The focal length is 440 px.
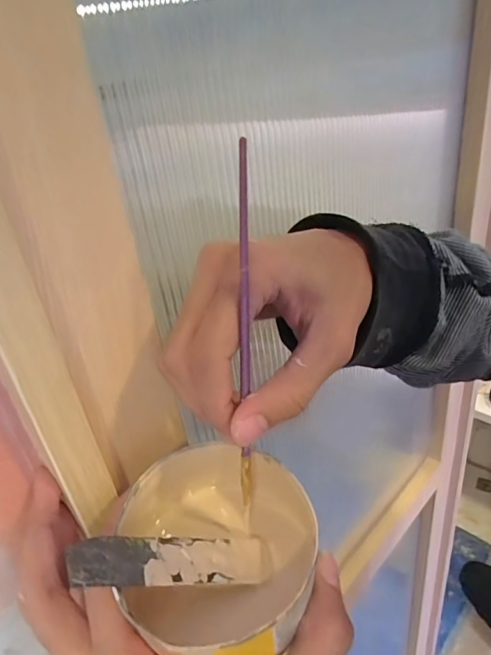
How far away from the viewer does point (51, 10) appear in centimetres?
14.9

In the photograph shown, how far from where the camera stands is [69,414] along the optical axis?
191mm

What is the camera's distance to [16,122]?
0.15m

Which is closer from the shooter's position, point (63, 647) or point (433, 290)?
point (63, 647)

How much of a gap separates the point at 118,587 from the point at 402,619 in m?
1.95

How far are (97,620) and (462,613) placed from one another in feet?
7.62

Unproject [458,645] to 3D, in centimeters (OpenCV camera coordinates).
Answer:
(91.0, 135.8, 189.4)

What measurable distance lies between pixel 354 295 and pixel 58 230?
13.1 cm

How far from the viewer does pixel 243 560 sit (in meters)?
0.19

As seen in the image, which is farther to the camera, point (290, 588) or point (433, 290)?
point (433, 290)

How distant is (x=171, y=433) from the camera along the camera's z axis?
25.0cm

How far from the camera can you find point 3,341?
0.16m

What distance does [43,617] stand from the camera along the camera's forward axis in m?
0.18

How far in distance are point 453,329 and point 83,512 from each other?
0.805 ft

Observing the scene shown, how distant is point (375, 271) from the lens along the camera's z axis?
0.731ft

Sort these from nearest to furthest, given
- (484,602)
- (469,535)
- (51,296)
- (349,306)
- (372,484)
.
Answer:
(51,296) < (349,306) < (372,484) < (484,602) < (469,535)

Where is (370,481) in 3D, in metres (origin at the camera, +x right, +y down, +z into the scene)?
(0.208, 0.254, 0.734)

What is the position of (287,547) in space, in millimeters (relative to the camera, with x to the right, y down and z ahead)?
(20, 102, 206)

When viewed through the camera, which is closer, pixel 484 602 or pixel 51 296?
pixel 51 296

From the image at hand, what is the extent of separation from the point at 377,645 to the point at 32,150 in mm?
2108

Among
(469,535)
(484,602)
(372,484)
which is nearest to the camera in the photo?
(372,484)

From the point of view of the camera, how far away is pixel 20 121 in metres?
0.16

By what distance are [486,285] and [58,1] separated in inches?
10.81
